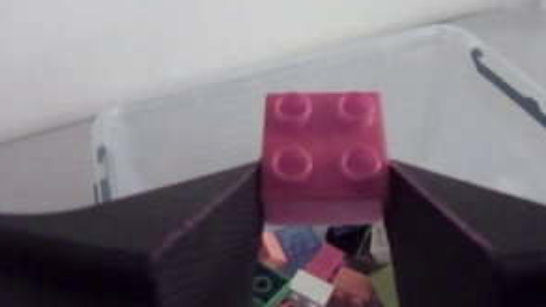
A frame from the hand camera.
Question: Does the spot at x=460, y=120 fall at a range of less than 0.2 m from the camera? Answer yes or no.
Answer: no

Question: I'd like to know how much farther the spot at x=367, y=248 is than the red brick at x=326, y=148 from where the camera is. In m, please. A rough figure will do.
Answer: 0.24 m

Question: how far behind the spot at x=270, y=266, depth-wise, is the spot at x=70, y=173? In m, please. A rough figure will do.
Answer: 0.11 m

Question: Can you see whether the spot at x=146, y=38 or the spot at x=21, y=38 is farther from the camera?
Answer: the spot at x=146, y=38

